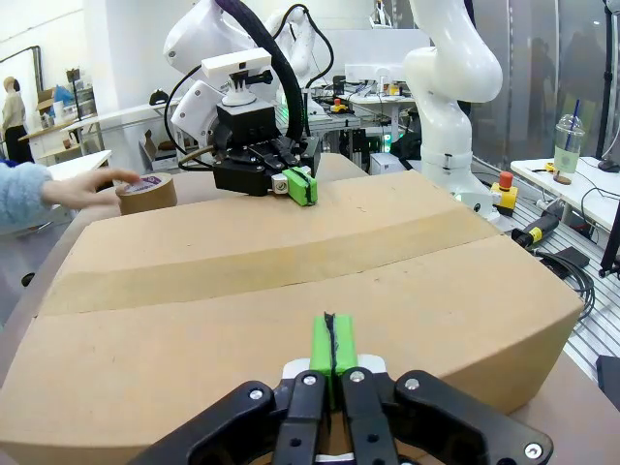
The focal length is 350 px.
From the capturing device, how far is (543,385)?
22.7 cm

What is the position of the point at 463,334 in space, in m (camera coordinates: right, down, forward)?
(0.081, 0.051, 0.164)

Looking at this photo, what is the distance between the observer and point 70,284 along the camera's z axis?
21.9 cm

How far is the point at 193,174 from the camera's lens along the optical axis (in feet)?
2.48

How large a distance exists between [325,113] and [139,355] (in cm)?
215.4

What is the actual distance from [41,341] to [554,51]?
10.711 feet

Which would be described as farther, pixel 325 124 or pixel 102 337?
pixel 325 124

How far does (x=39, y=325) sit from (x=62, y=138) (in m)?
4.10

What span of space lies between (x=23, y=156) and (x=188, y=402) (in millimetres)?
4465

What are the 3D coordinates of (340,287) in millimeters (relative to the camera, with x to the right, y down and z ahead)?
(20, 31, 209)

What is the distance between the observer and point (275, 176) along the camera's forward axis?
32.8 centimetres

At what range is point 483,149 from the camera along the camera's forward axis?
134.04 inches

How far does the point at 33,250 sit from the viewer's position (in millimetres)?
2457

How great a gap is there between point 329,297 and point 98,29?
389.1cm

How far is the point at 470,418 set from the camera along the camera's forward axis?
0.08 meters

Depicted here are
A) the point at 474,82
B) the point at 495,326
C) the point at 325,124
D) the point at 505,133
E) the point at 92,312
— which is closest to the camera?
the point at 495,326

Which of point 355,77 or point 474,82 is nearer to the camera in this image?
point 474,82

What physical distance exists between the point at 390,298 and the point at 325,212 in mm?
122

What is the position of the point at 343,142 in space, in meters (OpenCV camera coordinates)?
(0.244, -0.630, 2.316)

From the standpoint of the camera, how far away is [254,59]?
0.34 m

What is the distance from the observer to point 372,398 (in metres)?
0.09

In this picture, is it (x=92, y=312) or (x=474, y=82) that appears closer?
(x=92, y=312)

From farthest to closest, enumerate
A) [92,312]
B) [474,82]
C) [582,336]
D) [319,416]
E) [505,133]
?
[505,133] → [474,82] → [582,336] → [92,312] → [319,416]
